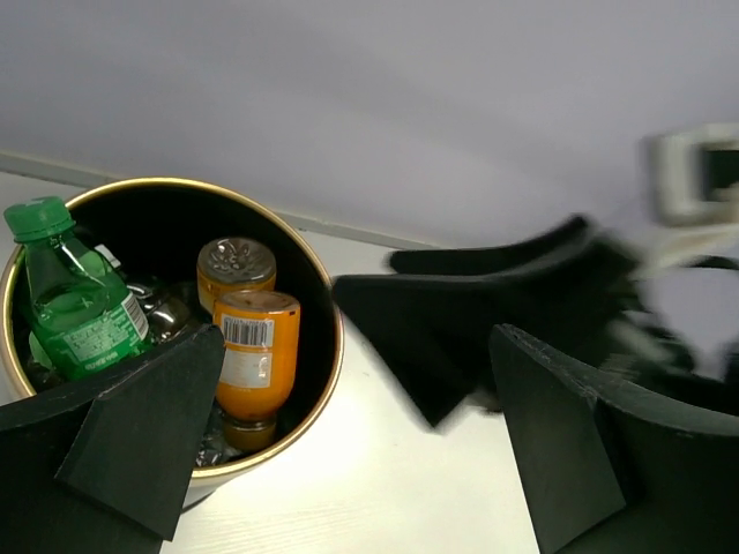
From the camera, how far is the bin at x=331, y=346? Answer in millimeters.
362 millimeters
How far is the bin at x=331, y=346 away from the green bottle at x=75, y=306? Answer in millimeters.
177 millimeters
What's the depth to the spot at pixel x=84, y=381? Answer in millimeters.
93 millimeters
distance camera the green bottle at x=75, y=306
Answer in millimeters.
265 millimeters
